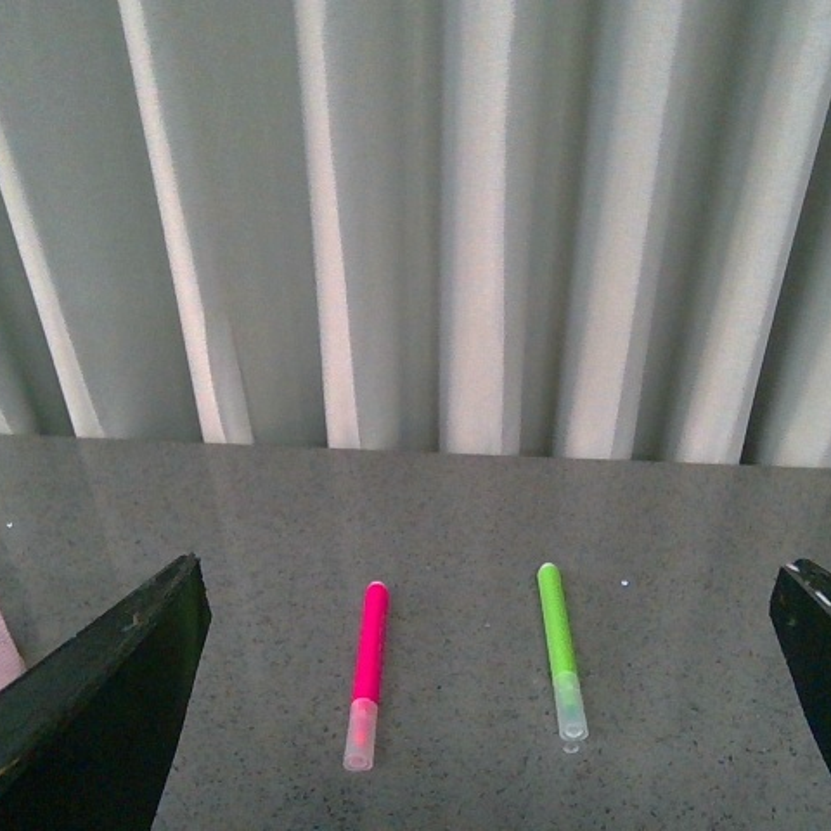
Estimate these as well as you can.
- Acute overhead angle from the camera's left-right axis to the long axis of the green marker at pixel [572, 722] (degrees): 88 deg
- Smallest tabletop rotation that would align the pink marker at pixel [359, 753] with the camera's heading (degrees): 3 deg
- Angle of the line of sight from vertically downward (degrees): 62 deg
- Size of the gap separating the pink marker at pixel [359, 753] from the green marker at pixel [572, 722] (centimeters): 10.0 cm
